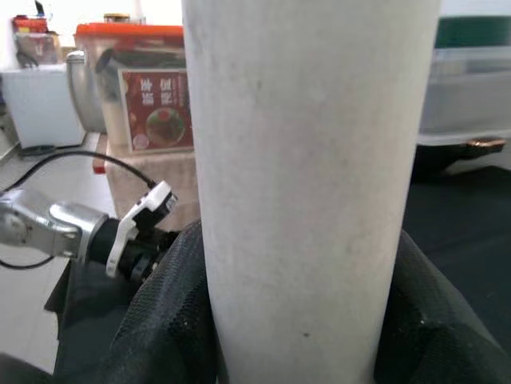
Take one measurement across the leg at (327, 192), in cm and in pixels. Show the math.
Actual size ≈ 3.7 cm
Endpoints: (199, 192), (407, 192)
Size in the image = 407 − 199 = 208 px
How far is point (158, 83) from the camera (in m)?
0.62
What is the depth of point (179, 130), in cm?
67.5
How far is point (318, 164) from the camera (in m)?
0.05
